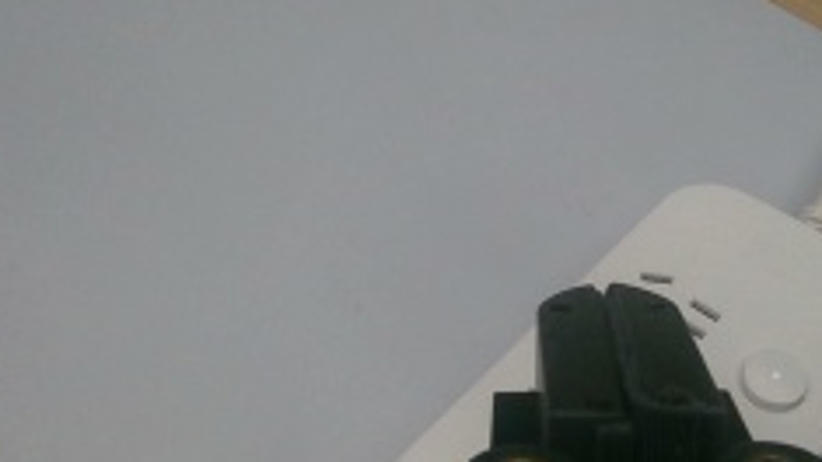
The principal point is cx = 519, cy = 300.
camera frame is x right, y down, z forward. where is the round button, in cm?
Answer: [5.6, 1.7, 16.7]
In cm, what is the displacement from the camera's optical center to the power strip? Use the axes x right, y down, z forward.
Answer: [6.4, 0.1, 17.9]
